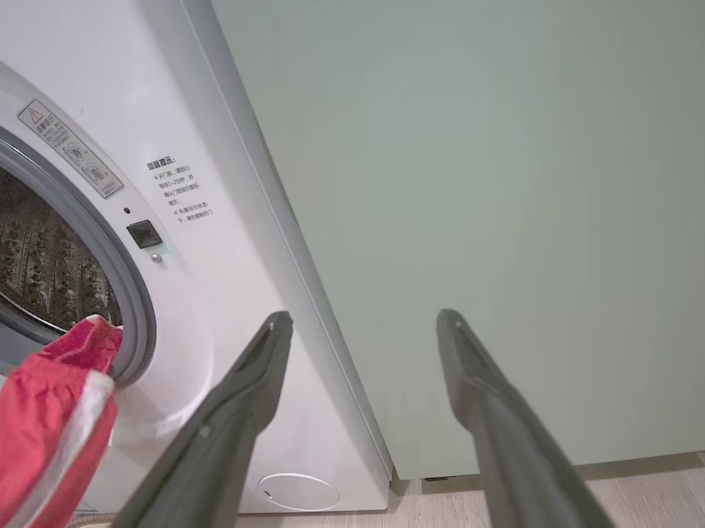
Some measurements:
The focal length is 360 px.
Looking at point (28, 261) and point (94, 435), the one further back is point (28, 261).
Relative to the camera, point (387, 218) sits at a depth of 283mm.
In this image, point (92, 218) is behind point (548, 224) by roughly 46mm.
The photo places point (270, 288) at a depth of 311mm.
